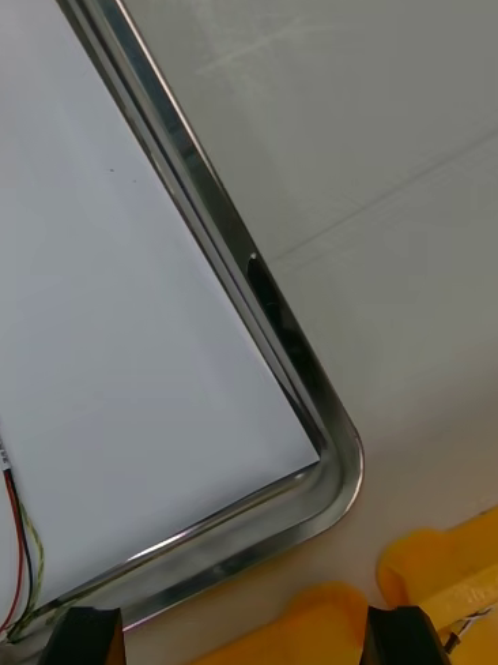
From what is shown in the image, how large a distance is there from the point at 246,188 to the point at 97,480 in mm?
173

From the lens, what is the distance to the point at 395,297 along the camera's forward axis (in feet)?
0.919

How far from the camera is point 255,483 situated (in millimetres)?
288

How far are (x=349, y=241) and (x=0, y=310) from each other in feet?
0.602

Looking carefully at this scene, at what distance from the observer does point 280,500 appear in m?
0.280

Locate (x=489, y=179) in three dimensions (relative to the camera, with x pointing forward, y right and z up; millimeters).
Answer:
(273, 120, 77)

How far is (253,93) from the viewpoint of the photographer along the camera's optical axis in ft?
0.884

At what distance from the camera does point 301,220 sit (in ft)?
0.904

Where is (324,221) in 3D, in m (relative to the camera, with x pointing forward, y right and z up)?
(0.276, 0.038, 0.056)

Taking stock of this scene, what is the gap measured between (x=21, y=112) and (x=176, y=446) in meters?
0.186

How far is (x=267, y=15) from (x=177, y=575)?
11.05 inches

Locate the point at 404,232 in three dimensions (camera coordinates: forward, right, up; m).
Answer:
(0.276, 0.079, 0.051)

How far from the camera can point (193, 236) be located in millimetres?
275

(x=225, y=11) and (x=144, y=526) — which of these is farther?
(x=144, y=526)

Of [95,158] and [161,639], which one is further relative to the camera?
[161,639]

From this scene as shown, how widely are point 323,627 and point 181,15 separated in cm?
31.2

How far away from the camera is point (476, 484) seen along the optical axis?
29.1 centimetres

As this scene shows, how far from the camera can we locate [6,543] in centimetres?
29.2

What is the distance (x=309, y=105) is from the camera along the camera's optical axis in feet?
0.886

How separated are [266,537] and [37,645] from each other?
0.458 ft

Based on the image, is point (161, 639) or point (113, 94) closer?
point (113, 94)
